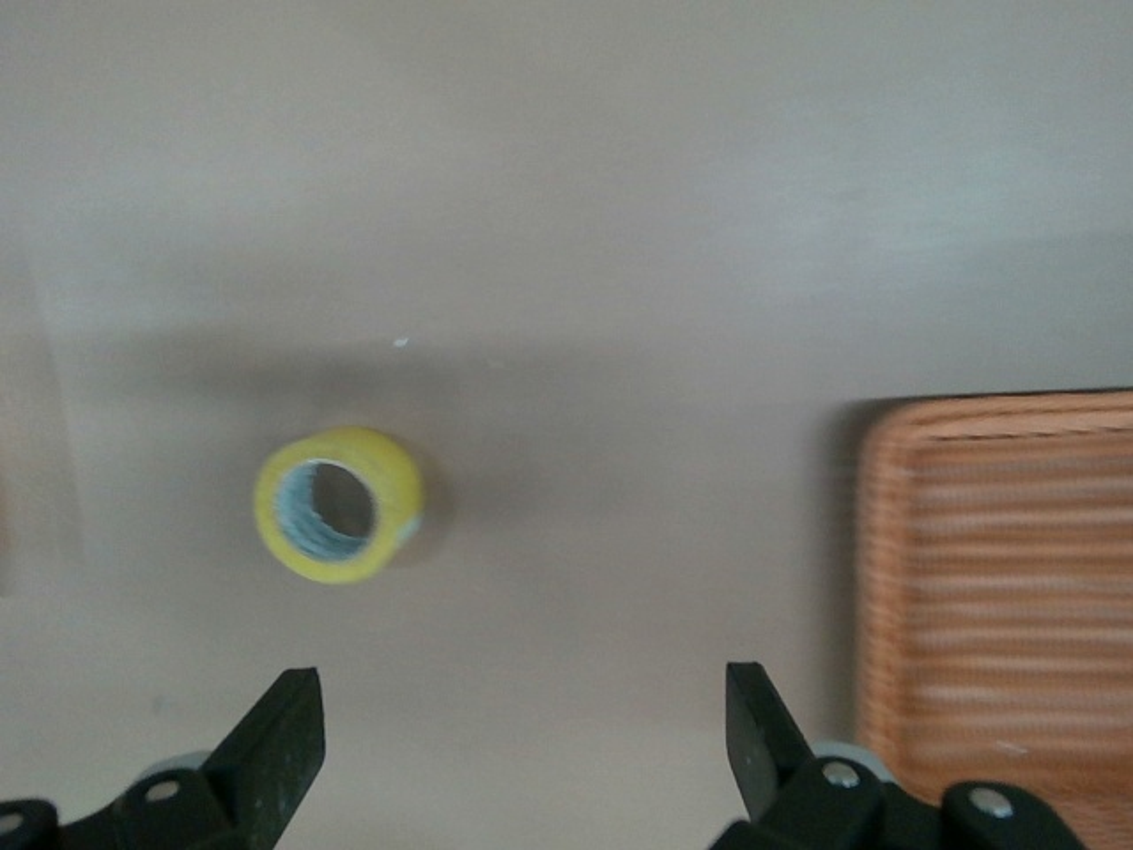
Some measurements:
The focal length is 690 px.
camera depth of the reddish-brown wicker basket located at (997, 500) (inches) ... 18.0
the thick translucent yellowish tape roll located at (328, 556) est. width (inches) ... 4.6
